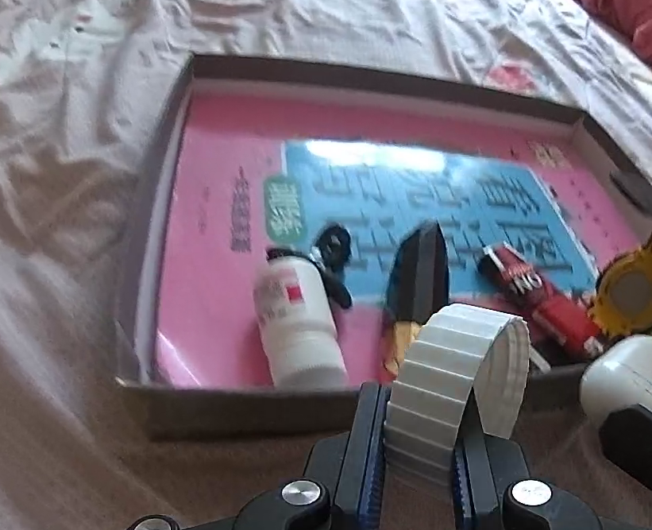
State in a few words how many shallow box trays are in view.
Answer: One tray
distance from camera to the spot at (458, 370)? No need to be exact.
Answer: 98 mm
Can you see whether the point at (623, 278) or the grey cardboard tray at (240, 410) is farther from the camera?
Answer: the point at (623, 278)
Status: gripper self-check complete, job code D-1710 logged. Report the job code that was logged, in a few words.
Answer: Job code D-1710
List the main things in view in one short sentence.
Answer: A gripper with a white ribbed ring, a grey-edged box with a pink and blue printed base, a white bottle, a black object, a red cylindrical item and a yellow toothed disc are in view on a cloth.
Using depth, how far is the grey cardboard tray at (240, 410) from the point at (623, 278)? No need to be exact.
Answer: 187 mm
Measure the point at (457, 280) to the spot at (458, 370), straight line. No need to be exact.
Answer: 132 mm
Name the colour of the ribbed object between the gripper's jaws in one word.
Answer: White
